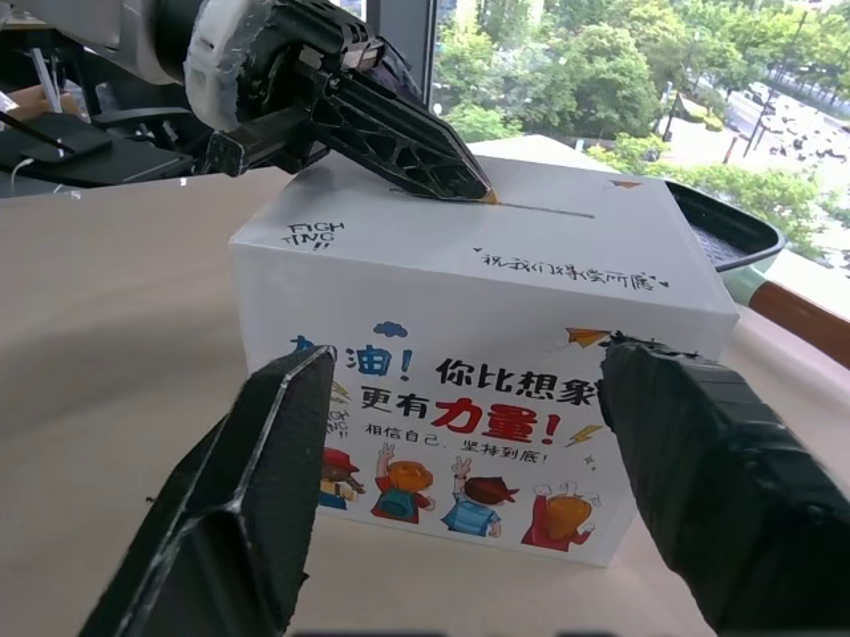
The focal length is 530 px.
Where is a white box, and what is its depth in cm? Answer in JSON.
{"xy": [468, 315], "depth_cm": 17.0}
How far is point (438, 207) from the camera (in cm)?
19.8
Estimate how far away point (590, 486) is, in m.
0.203
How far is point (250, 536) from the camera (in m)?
0.061
